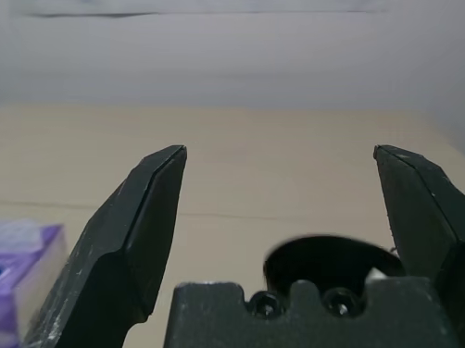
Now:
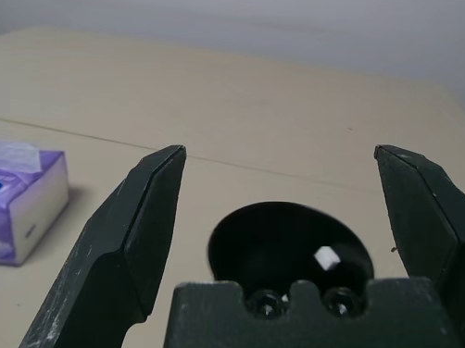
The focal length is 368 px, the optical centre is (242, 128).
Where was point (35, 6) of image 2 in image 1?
[4, 83]
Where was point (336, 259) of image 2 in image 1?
hidden
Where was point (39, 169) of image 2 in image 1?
[40, 246]
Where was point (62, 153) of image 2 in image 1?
[61, 226]
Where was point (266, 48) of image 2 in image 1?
[239, 99]
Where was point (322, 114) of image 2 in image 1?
[308, 154]
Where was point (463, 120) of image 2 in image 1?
[440, 143]
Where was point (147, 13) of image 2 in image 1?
[119, 78]
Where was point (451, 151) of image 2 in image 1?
hidden
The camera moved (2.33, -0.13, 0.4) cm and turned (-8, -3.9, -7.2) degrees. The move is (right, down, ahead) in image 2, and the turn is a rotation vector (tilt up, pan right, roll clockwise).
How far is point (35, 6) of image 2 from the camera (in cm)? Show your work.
In image 1: (4, 83)
Lens distortion: small
Without the rotation = (4, 83) rotated by (8, 3.9, 7.2) degrees = (42, 5)
Shift in x = 42 - 35 = 7 px, too small to triangulate
Depth by eye ≈ 153.7 cm
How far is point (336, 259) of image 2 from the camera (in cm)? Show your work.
In image 1: hidden, so can't triangulate
Depth by eye ≈ 20.9 cm
